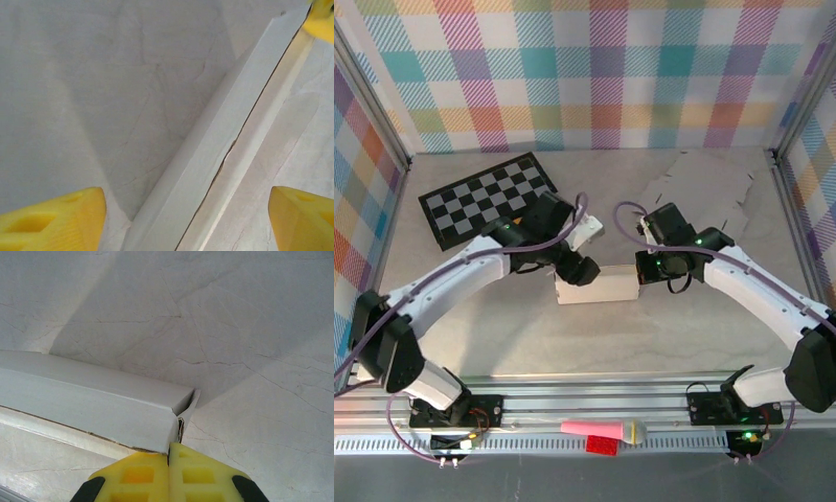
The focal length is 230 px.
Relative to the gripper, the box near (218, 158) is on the right.
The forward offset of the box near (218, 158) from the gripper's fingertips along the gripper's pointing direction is 38 millimetres.
